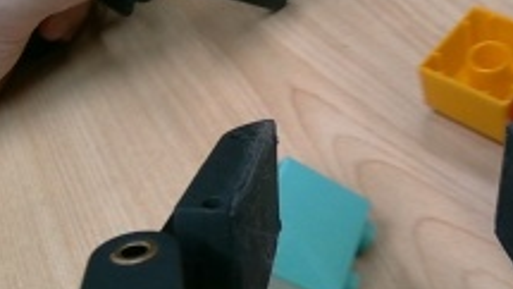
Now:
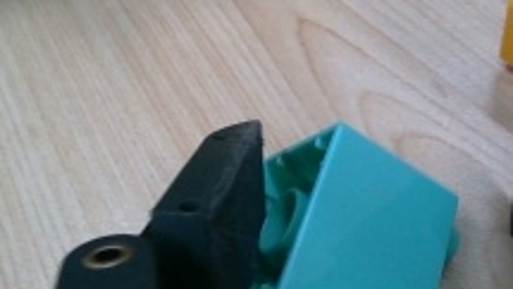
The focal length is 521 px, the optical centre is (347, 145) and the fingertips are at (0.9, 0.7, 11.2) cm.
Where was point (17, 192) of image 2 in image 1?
[106, 220]
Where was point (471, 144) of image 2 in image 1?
[408, 165]
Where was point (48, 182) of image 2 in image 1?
[126, 213]
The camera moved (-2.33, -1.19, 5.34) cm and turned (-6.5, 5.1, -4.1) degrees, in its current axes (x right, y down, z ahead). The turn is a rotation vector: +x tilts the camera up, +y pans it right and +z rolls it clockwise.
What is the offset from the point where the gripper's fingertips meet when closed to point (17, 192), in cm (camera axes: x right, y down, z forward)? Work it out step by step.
In image 1: (106, 220)
Lens distortion: small
With the camera's turn undone = (106, 220) rotated by (6.5, -5.1, 4.1) degrees = (47, 143)
Shift in y = 143 - 192 = -49 px
Pixels from centre = 143 - 145 = -2 px
Depth = (focal length × move down - pixels from centre × move ahead) / shift = (521 × (-1.19) - (-2) × 5.34) / (-49) = (-619.99 - (-10.68)) / (-49) = -609.31 / (-49) = 12.4 cm
Right of the camera = (x - centre x) × depth / focal length = (17 - 347) × 12.4 / 521 = -7.9 cm
Down from the camera = (y - centre y) × depth / focal length = (192 - 145) × 12.4 / 521 = 1.1 cm
From the fingertips = (right, down, depth) - fingertips = (-7.9, 1.1, 12.4) - (0.9, 0.7, 11.2) = (-8.8, 0.4, 1.2) cm
Between the fingers? no
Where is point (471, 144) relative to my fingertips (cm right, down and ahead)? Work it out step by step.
In image 1: (408, 165)
Lens distortion: small
With the camera's turn undone = (408, 165) rotated by (6.5, -5.1, 4.1) degrees = (362, 109)
Shift in x = 362 - 471 = -109 px
Pixels from centre = 362 - 347 = 15 px
Depth = (focal length × move right - pixels from centre × move ahead) / shift = (521 × (-2.33) - 15 × 5.34) / (-109) = (-1213.93 - 80.1) / (-109) = -1294.03 / (-109) = 11.9 cm
Right of the camera = (x - centre x) × depth / focal length = (471 - 347) × 11.9 / 521 = 2.8 cm
Down from the camera = (y - centre y) × depth / focal length = (144 - 145) × 11.9 / 521 = 0.0 cm
From the fingertips = (right, down, depth) - fingertips = (2.8, 0.0, 11.9) - (0.9, 0.7, 11.2) = (1.9, -0.7, 0.7) cm
Between the fingers? maybe
